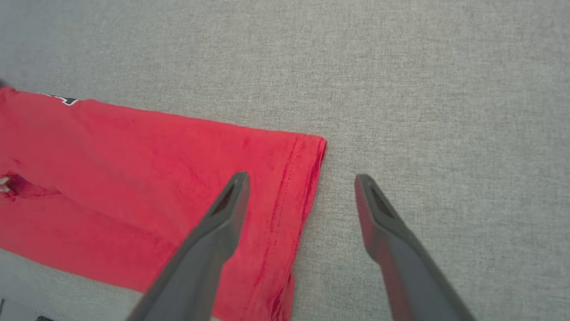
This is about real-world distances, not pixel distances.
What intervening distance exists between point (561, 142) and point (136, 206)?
28.2 centimetres

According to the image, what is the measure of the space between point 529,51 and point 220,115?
0.22m

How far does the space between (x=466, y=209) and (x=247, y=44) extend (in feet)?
0.65

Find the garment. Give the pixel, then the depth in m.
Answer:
[163,178], 0.195 m

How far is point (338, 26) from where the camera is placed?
20.0 centimetres

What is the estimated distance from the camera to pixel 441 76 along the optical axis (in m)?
0.17

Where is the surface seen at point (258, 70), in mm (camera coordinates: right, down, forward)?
(-21, -71, 208)

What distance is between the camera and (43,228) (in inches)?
8.98

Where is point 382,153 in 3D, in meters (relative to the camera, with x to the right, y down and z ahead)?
(0.063, -0.004, 0.171)

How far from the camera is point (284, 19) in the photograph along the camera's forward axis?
0.705ft

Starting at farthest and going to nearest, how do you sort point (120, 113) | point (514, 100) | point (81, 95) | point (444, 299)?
point (81, 95) > point (120, 113) > point (514, 100) > point (444, 299)

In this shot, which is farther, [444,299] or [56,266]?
[56,266]

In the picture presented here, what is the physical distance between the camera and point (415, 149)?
16.6 cm

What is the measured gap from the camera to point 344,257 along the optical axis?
16.6 cm

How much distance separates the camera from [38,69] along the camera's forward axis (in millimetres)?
289

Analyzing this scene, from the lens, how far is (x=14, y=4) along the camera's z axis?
1.170 ft

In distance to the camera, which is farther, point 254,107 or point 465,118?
point 254,107

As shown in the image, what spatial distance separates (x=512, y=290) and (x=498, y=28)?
0.17 m
